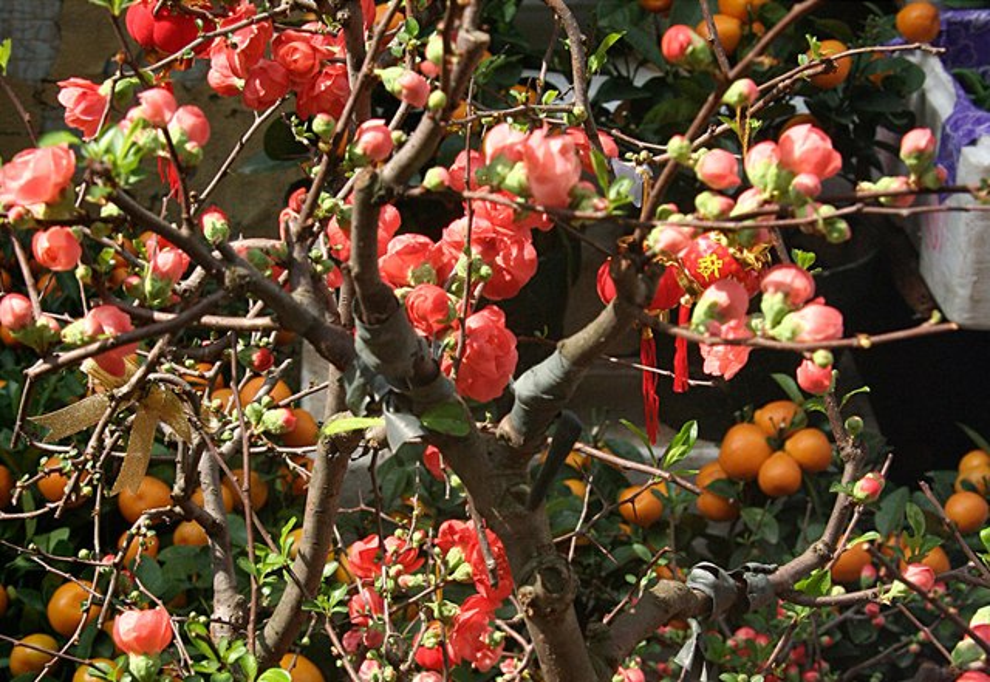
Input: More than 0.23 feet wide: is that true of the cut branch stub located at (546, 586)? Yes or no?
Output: no
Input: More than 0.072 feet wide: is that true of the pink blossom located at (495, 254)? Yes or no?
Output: yes
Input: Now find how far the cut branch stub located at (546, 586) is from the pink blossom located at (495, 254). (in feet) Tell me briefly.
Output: Around 0.8 feet.
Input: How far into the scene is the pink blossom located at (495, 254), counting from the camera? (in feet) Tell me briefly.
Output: Roughly 4.4 feet.
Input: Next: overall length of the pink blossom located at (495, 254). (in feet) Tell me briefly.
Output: 0.2 feet or so.
